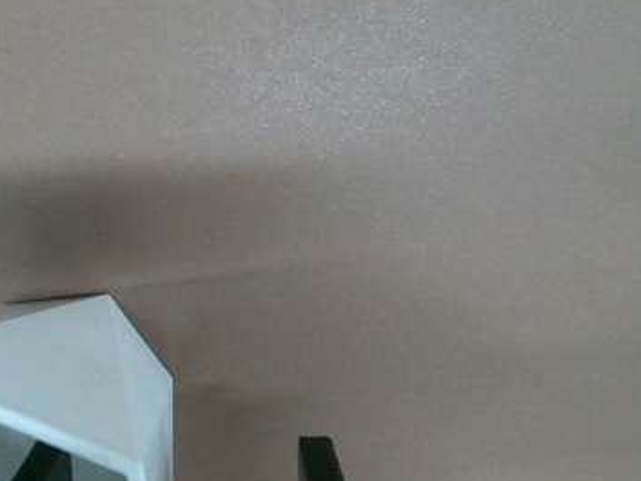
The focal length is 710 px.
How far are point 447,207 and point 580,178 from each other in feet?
0.130

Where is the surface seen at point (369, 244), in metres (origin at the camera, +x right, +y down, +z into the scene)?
(0.014, 0.001, 0.211)

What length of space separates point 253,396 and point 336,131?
0.083 m

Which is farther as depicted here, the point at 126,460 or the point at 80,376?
the point at 80,376

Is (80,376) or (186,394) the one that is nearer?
(80,376)

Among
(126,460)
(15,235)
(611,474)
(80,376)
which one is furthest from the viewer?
(611,474)

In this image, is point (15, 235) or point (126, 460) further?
point (15, 235)

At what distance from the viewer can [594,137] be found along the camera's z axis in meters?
0.214

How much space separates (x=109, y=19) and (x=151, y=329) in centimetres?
9.1

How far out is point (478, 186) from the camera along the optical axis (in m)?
0.212

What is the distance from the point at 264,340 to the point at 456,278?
0.197ft

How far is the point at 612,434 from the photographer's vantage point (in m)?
0.228

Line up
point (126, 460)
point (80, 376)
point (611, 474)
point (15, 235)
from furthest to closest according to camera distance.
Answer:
point (611, 474) > point (15, 235) > point (80, 376) > point (126, 460)

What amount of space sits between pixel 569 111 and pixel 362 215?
0.219ft

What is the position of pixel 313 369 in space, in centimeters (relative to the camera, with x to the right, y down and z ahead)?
(-0.3, 3.9, 21.4)

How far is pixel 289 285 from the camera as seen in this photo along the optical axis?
210mm

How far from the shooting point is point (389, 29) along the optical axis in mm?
203

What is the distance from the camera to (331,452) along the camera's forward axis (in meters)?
0.151

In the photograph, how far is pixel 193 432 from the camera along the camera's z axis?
0.213 metres

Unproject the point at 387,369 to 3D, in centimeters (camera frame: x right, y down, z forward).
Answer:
(1.9, 3.9, 21.7)

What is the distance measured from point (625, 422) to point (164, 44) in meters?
0.179

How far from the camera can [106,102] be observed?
196 mm

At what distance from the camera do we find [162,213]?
0.663ft
